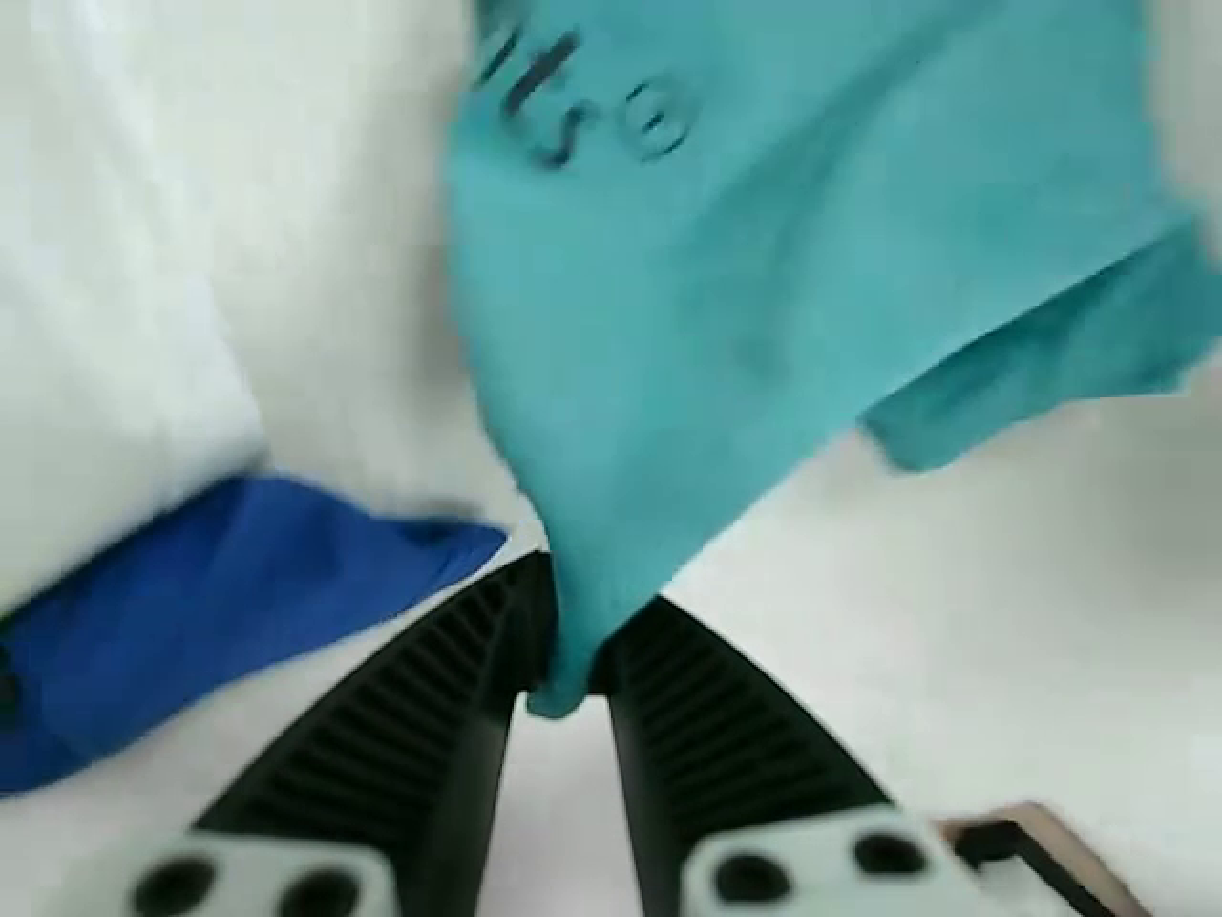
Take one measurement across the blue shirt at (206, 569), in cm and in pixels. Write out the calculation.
Actual size ≈ 4.1 cm
Edges: (177, 508), (256, 672)
Apparent size = √((256 - 177)² + (672 - 508)²) = 182 px
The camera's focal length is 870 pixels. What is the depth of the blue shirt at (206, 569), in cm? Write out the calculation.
Distance from the camera = focal length · actual size / apparent size = 870 · 4.1 / 182 = 19.6 cm
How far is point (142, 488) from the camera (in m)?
0.195
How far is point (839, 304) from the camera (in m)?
0.153
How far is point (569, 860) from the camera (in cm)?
23.0
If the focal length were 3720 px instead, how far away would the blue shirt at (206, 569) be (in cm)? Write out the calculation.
Distance from the camera = focal length · actual size / apparent size = 3720 · 4.1 / 182 = 83.8 cm
